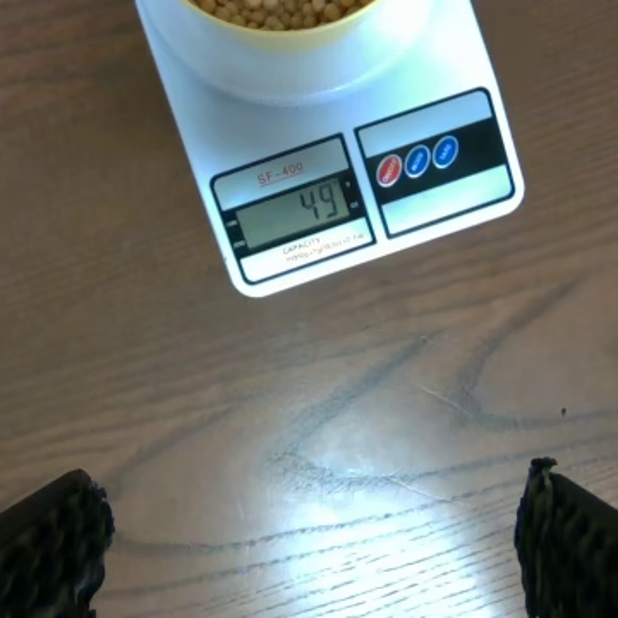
<question>How does the arm need to move the fingertips, in the gripper frame, to reach the white scale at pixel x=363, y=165? Answer in centimeters. Reply in plain English.</question>
<answer>2.3 centimeters to the right, 1.7 centimeters up and 20.1 centimeters forward, relative to the hand.</answer>
<question>how far in front of the tool tip is the display, along the approach
Answer in centimeters. Tell me briefly.</question>
<answer>Around 19.4 centimeters forward.</answer>
<question>Which side of the fingers is the display on, and how far over? Answer in centimeters. Tell me briefly.</question>
<answer>Estimate: 0.5 centimeters to the left.</answer>
